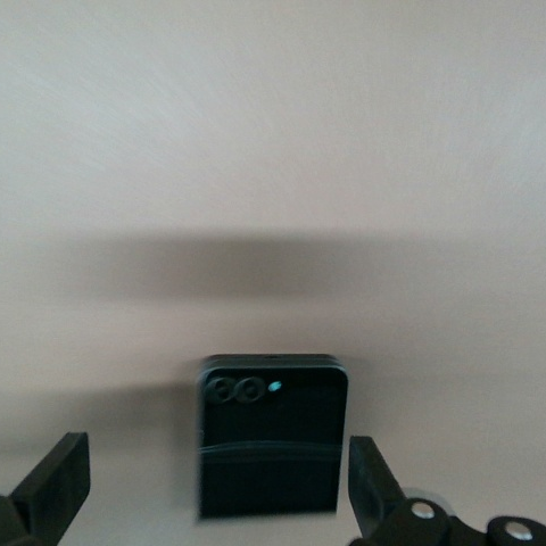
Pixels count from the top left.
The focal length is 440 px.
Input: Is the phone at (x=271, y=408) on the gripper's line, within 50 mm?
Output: Yep
